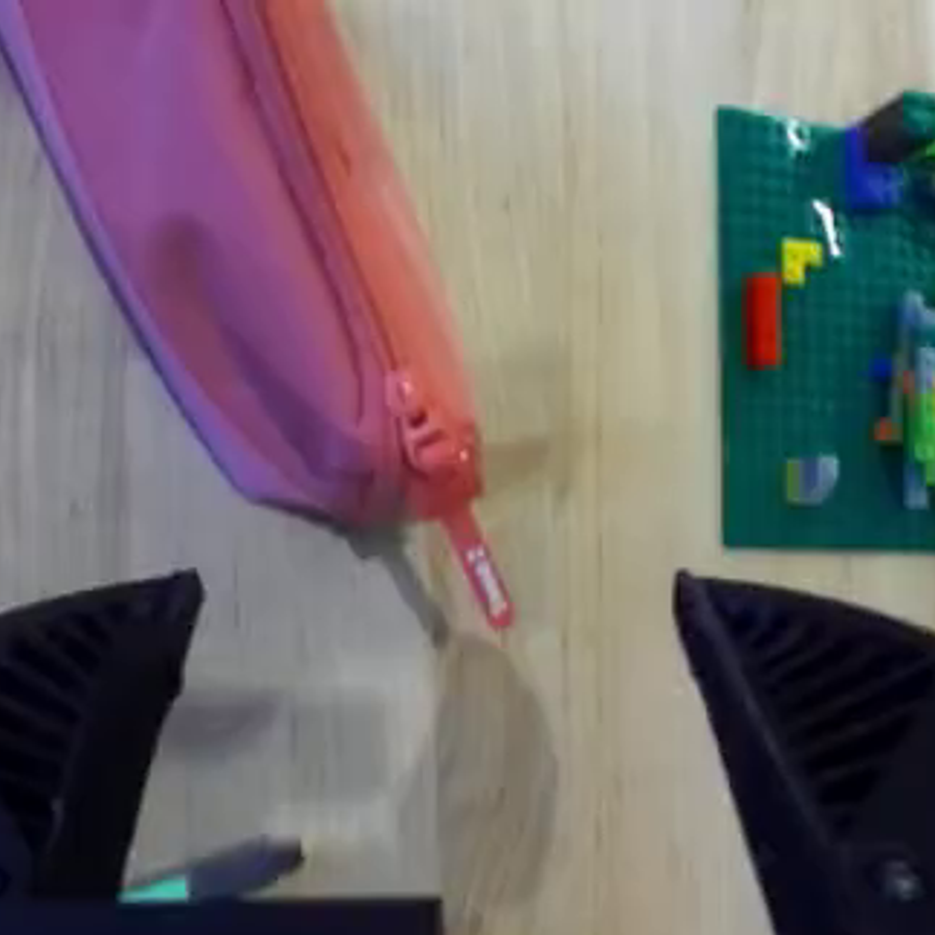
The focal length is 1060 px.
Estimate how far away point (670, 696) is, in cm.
36.5
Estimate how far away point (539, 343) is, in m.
0.357
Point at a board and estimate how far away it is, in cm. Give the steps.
Pixel: (881, 331)
Endpoints: (885, 105), (892, 551)
Apparent size = √((892 − 885)² + (551 − 105)²) = 446 px
Real size ≈ 16.4 cm
Distance from the camera = focal length × real size / apparent size = 1060 × 16.4 / 446 = 39.0 cm
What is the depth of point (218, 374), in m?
0.283
